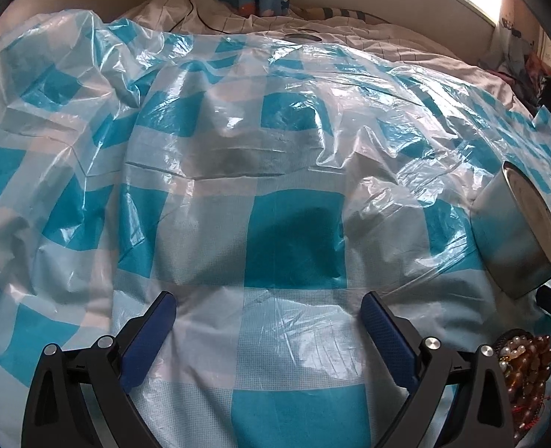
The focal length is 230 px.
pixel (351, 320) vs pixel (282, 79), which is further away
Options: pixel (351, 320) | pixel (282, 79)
pixel (282, 79)

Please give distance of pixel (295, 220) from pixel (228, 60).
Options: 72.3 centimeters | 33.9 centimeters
33.9 centimeters

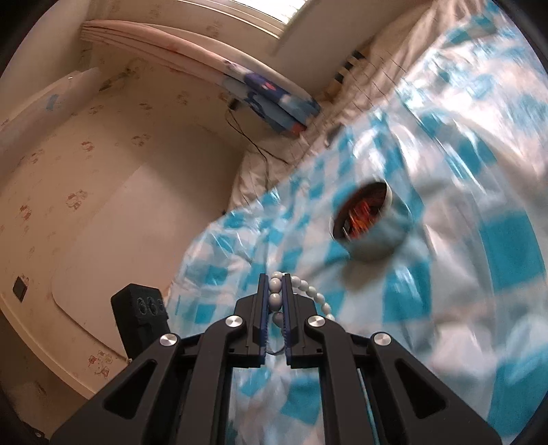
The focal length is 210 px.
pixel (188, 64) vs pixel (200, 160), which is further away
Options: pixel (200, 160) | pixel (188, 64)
pixel (200, 160)

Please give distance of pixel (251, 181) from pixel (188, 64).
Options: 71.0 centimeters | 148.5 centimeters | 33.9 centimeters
71.0 centimeters

